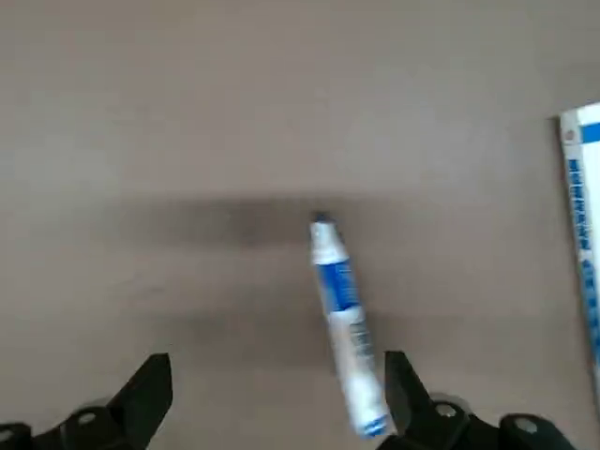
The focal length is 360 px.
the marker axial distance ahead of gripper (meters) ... 0.06
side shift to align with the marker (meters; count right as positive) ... +0.03
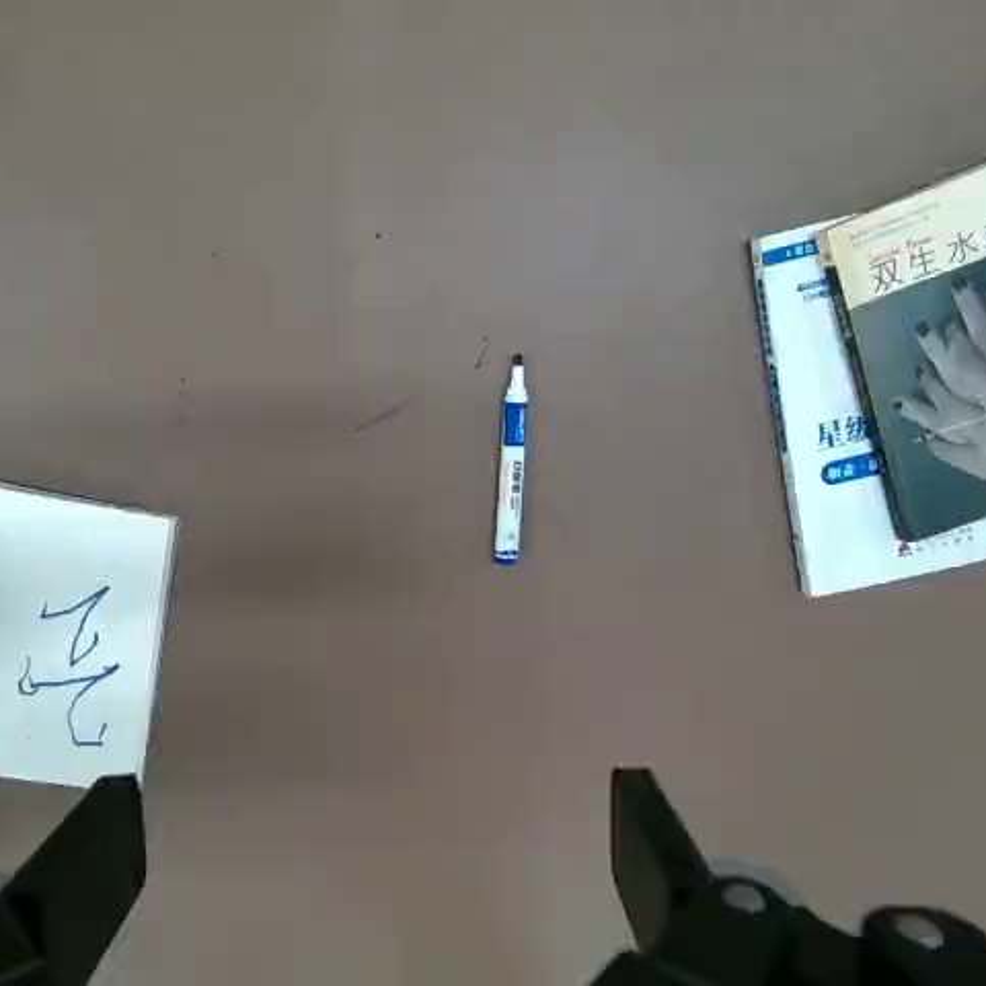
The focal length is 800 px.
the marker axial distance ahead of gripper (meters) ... 0.36
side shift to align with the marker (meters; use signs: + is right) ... +0.06
